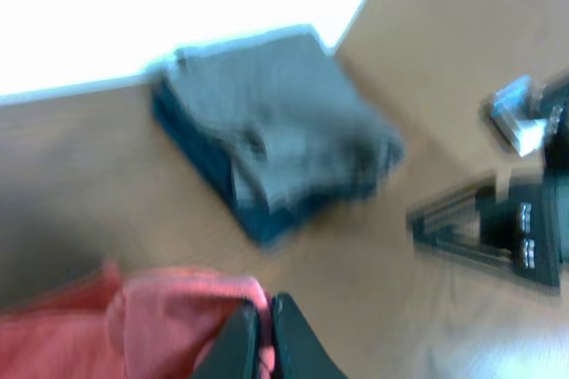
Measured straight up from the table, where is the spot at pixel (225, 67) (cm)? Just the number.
8.8

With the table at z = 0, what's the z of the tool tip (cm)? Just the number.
24.5

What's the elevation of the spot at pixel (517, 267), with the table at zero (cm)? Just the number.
21.7

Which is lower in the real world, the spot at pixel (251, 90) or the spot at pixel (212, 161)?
spot at pixel (212, 161)

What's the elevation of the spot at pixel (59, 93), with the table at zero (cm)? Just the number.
0.0

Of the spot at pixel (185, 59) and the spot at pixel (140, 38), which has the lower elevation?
spot at pixel (140, 38)

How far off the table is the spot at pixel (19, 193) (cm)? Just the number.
0.0

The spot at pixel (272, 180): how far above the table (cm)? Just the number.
9.0

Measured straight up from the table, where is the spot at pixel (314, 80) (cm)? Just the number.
9.7

